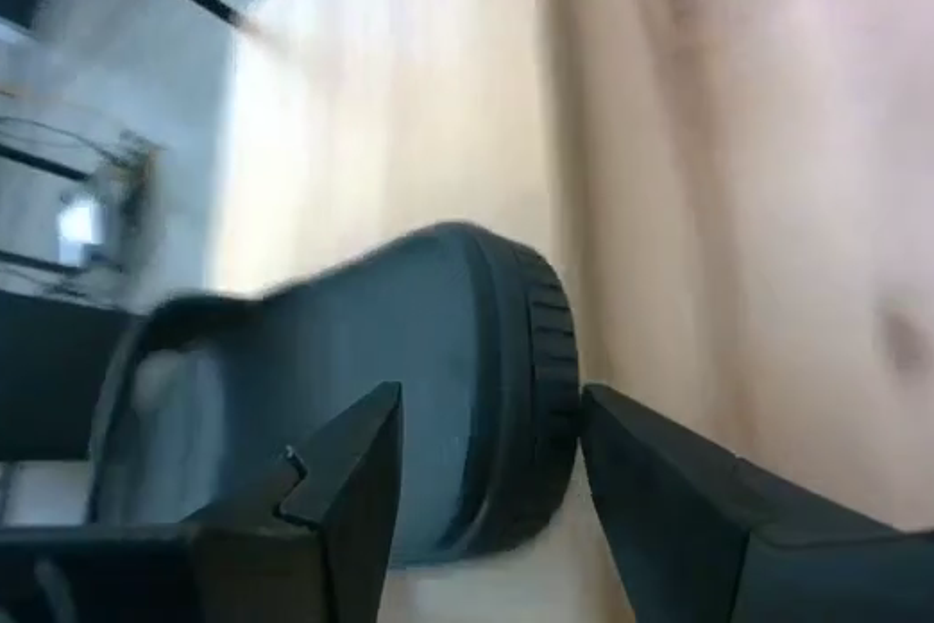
The axial distance from the jaws to the textured footbed located at [441, 315] is 25 mm.
In the plane at right angles to the fingers, the tool must move to align with the textured footbed located at [441, 315] by 10 mm to the left and 9 mm up.
